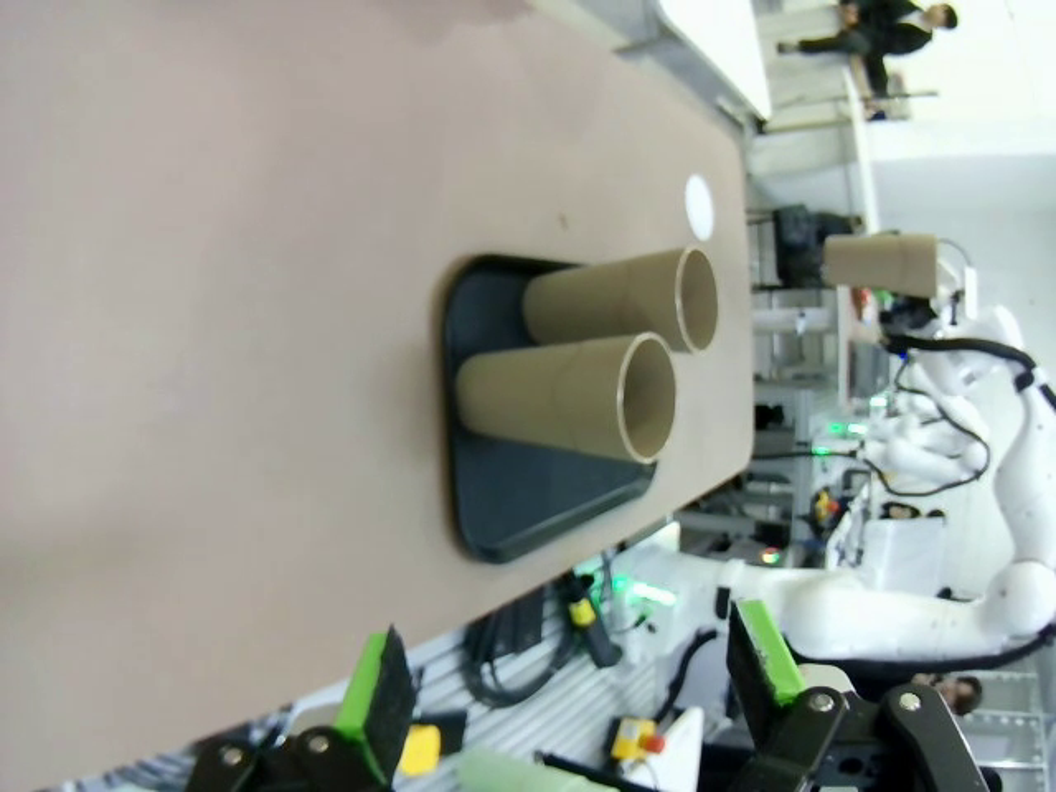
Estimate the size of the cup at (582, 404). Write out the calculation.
Physical span ≈ 16.5 cm
Opposite edges: (460, 418), (675, 395)
Apparent span = √((675 - 460)² + (418 - 395)²) = 216 px
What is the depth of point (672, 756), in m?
1.036
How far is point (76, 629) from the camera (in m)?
0.248
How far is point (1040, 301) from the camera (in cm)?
322.5
